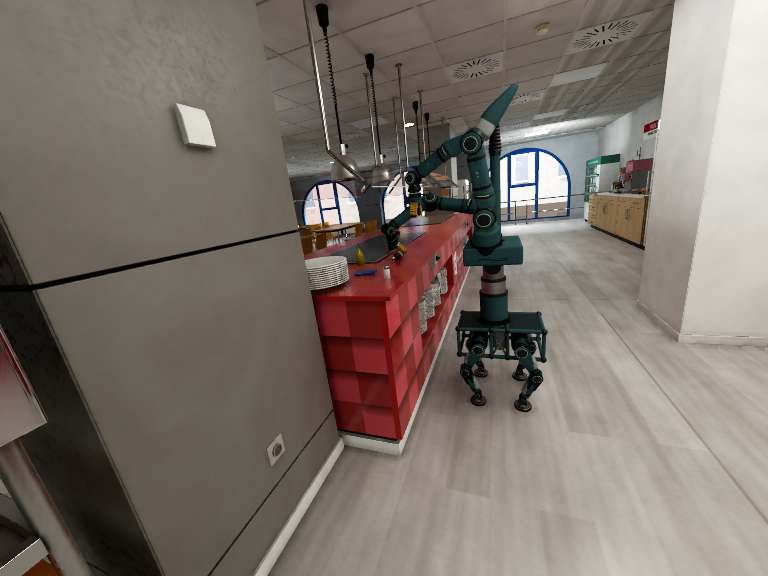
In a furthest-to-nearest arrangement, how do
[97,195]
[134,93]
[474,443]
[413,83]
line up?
[413,83]
[474,443]
[134,93]
[97,195]

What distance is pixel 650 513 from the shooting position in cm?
117.5

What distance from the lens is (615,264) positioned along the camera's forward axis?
4.435 meters

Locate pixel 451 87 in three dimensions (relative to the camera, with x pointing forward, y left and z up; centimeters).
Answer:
(386.9, -86.4, 256.8)

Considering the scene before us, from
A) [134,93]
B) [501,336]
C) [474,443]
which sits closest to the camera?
[134,93]

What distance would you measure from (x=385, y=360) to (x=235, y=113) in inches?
44.77

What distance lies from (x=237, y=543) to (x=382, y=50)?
11.361 ft

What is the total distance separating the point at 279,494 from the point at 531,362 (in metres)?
1.371

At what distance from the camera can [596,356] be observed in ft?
7.341

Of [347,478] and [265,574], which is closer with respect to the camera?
[265,574]

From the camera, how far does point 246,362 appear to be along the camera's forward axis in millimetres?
1056

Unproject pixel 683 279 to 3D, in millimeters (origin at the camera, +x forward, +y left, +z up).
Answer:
(2222, -2202, 63)

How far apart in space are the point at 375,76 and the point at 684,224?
3094 mm

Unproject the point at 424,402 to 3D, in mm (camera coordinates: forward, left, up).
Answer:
(1965, -263, -745)

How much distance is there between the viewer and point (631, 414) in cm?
166.5

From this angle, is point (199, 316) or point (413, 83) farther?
point (413, 83)

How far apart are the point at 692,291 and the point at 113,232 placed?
320.1 centimetres

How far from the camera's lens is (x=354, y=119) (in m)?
4.784

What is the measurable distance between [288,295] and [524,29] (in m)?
3.128

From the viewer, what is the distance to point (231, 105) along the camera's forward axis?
1.008 meters

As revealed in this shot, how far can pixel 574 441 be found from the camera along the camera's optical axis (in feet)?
5.046

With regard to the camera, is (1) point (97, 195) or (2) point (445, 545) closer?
(1) point (97, 195)

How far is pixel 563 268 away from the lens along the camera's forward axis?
4551 millimetres
